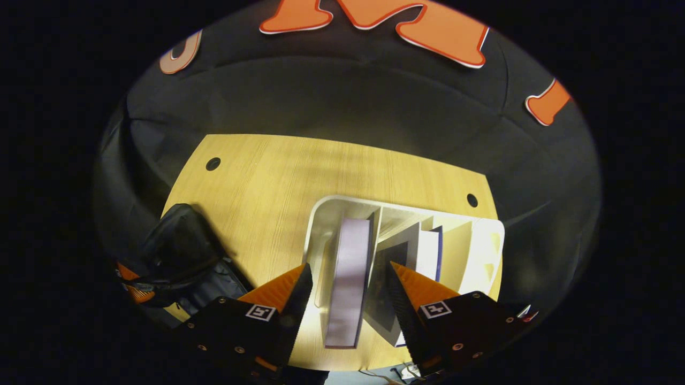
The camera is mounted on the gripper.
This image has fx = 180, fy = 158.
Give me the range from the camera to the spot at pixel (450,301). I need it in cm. 6.1 cm
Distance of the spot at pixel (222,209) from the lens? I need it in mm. 340 mm
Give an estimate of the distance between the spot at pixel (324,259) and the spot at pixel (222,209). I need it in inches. 10.8 in
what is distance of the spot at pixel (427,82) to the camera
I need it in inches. 7.7 in
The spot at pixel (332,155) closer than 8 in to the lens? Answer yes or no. no
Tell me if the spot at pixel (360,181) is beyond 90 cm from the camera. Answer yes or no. no
